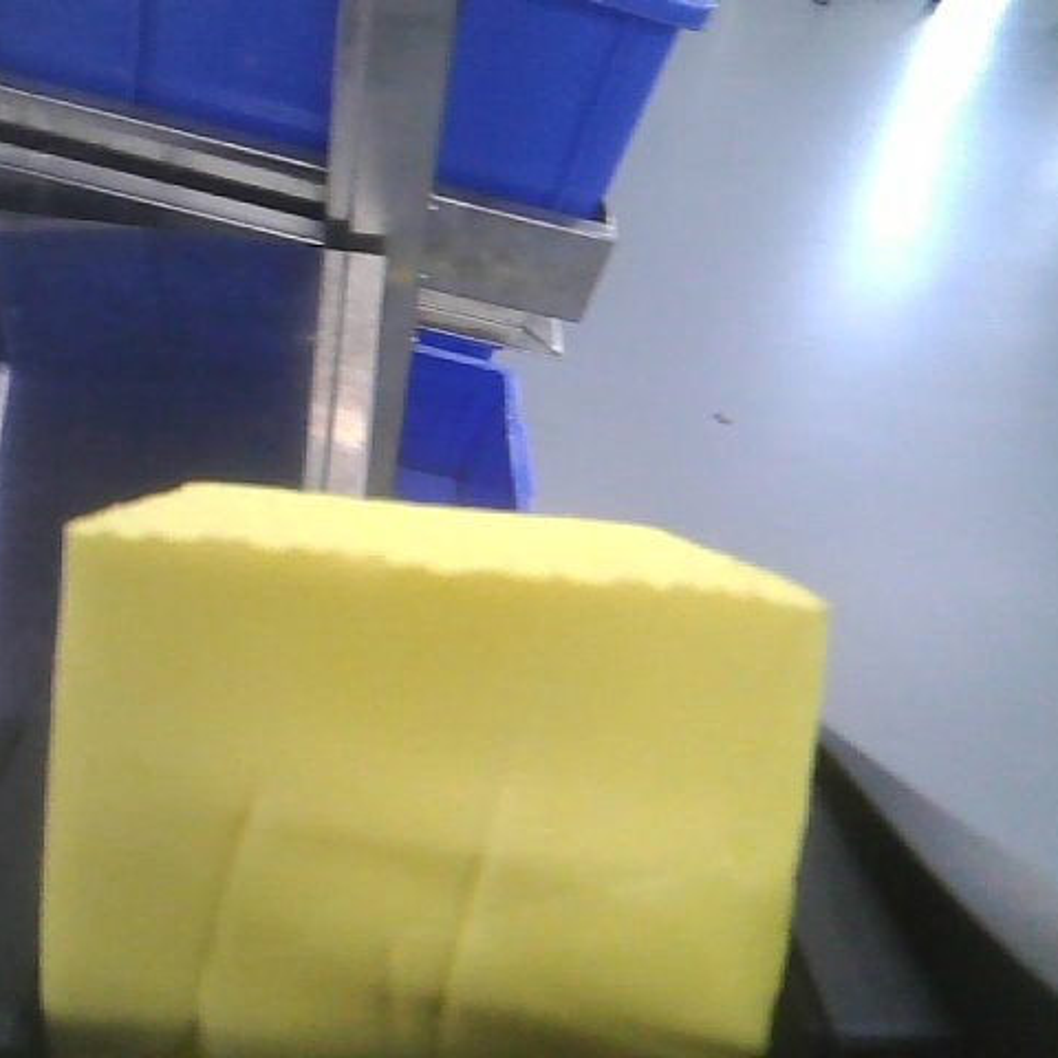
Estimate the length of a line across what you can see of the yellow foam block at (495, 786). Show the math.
True size ≈ 5.4 cm
Edges: (48, 767), (808, 800)
Apparent size = √((808 − 48)² + (800 − 767)²) = 761 px
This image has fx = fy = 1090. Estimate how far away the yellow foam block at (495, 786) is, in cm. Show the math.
Depth = focal length × true size / apparent size = 1090 × 5.4 / 761 = 7.7 cm
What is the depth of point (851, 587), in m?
2.12
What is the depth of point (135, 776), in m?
0.08
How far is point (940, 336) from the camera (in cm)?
294.9
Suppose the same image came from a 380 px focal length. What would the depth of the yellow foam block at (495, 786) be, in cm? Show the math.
Depth = focal length × true size / apparent size = 380 × 5.4 / 761 = 2.7 cm
